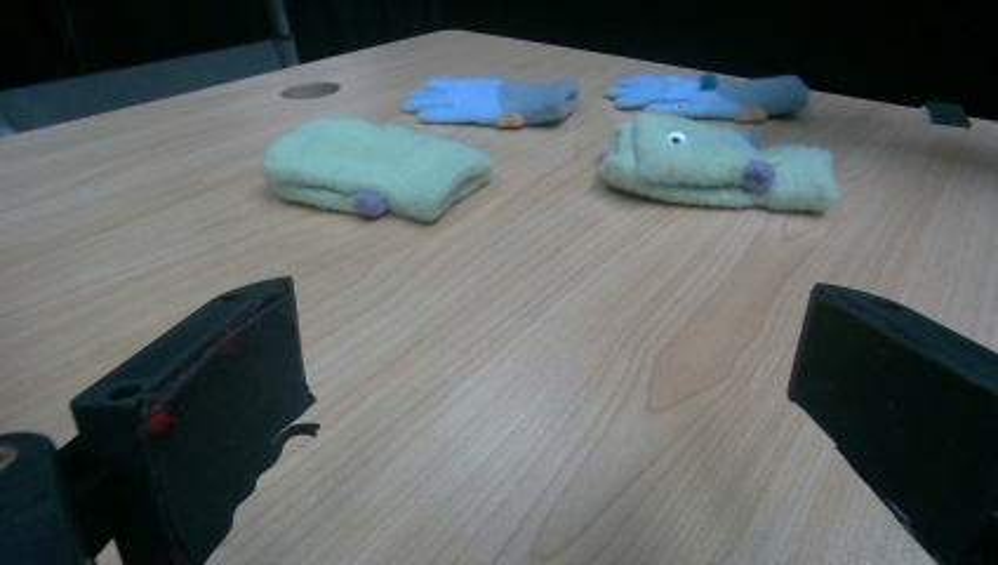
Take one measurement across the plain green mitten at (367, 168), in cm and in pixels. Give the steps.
True span ~ 11.1 cm
Edge pixels: (268, 149), (474, 190)
Span in the image = sqrt((474 - 268)**2 + (190 - 149)**2) = 210 px
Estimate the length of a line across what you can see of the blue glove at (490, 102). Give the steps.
True span ~ 12.9 cm
Edge pixels: (406, 102), (577, 102)
Span in the image = 577 - 406 = 171 px
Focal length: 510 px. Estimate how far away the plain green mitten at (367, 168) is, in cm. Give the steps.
Distance = focal length * true span / span in the image = 510 * 11.1 / 210 = 27.0 cm
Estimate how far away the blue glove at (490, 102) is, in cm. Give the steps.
Distance = focal length * true span / span in the image = 510 * 12.9 / 171 = 38.5 cm
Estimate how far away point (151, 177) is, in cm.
30.6
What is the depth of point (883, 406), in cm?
7.2
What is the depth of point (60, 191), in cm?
29.4
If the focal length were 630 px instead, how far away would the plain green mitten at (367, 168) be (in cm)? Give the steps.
Distance = focal length * true span / span in the image = 630 * 11.1 / 210 = 33.3 cm
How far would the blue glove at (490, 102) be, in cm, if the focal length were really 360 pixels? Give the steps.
Distance = focal length * true span / span in the image = 360 * 12.9 / 171 = 27.2 cm
